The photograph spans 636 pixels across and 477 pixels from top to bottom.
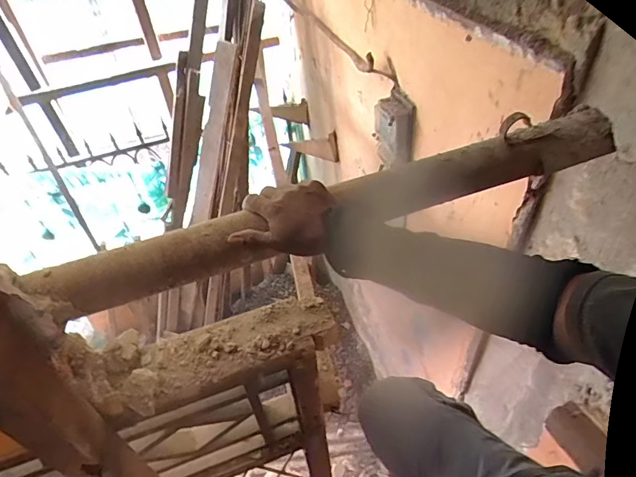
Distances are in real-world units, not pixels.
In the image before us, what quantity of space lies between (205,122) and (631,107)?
1903 mm

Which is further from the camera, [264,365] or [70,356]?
[264,365]

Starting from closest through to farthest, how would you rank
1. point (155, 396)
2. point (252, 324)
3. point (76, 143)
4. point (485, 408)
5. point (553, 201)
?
point (155, 396)
point (252, 324)
point (553, 201)
point (485, 408)
point (76, 143)

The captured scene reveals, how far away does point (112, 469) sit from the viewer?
640mm

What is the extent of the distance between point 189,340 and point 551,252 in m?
0.81

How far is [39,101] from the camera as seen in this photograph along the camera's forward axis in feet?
6.89

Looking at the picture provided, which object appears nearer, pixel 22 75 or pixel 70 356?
pixel 70 356

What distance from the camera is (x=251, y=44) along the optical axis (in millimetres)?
1876

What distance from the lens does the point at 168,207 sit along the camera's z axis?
2.43 m

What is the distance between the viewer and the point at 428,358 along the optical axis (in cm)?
195.3

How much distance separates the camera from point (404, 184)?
61.4 centimetres

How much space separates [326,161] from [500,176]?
5.021 ft

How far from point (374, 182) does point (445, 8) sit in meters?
0.67

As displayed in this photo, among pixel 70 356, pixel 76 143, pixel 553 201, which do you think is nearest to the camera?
pixel 70 356

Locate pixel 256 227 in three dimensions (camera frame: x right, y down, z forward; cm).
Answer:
(-7.9, -1.4, 56.7)

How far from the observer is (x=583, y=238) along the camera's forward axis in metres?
0.89

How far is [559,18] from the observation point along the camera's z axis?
0.78m

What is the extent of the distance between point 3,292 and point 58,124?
82.17 inches

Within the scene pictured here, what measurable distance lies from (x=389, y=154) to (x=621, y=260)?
74.9cm

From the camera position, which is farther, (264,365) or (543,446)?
(543,446)

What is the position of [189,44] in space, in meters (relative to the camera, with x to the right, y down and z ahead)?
(-0.612, -0.925, 2.080)

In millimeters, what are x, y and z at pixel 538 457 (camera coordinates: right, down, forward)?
(640, 635, 1267)

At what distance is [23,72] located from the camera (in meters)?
1.99
